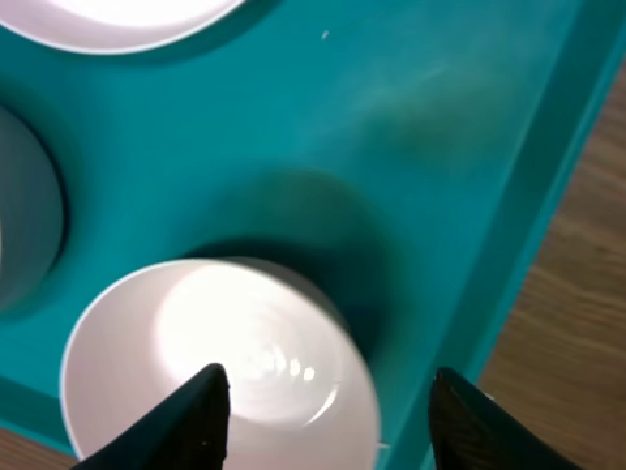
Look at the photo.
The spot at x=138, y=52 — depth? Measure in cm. 18.2
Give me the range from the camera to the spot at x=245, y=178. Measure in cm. 18.4
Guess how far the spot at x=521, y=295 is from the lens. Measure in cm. 17.6
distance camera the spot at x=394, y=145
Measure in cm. 17.2
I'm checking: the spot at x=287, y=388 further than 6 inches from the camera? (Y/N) Y
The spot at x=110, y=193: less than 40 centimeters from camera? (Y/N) Y
